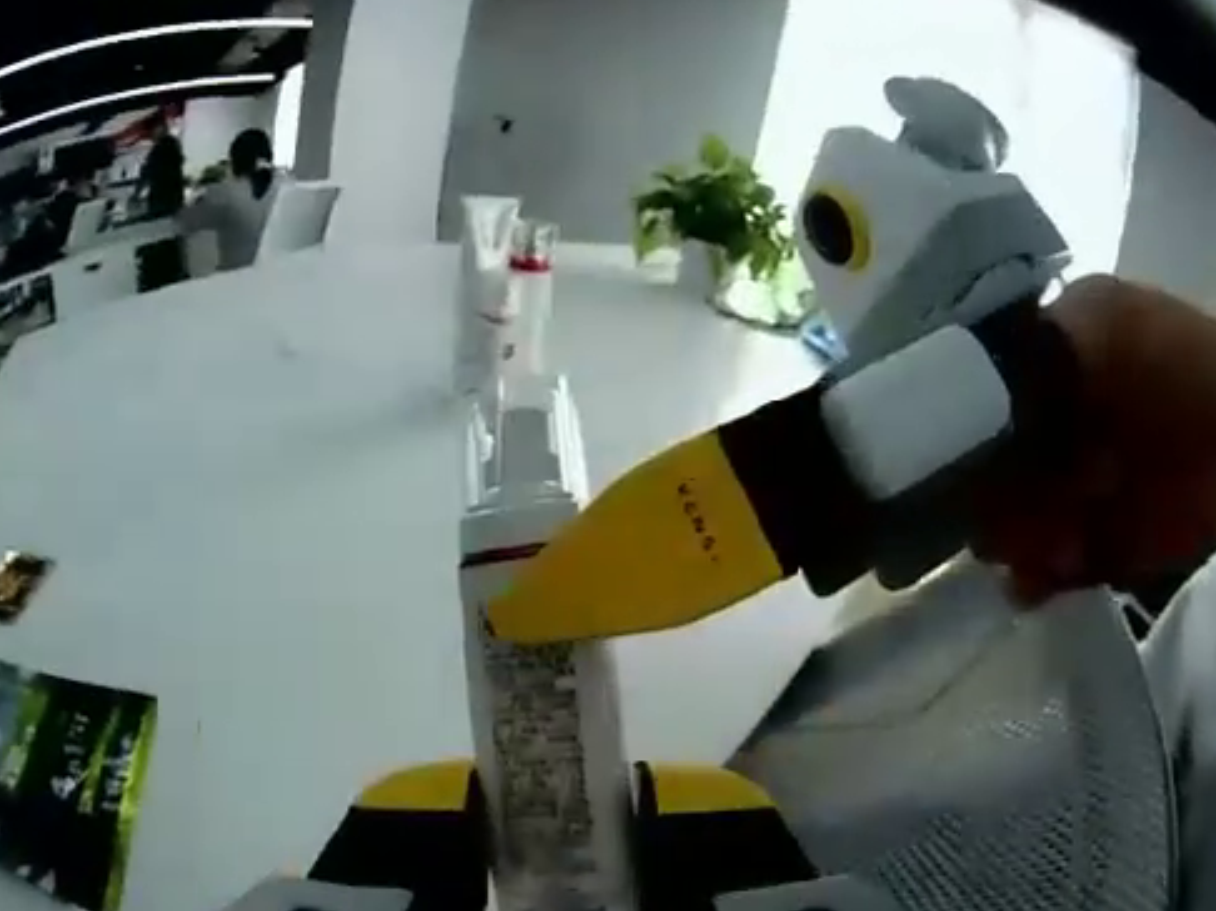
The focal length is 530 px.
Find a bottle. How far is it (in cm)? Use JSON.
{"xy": [544, 702], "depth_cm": 9.1}
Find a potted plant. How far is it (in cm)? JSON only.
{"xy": [711, 208], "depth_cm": 95.6}
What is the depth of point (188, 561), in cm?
26.1
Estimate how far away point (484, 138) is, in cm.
280.4
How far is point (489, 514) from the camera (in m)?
0.101
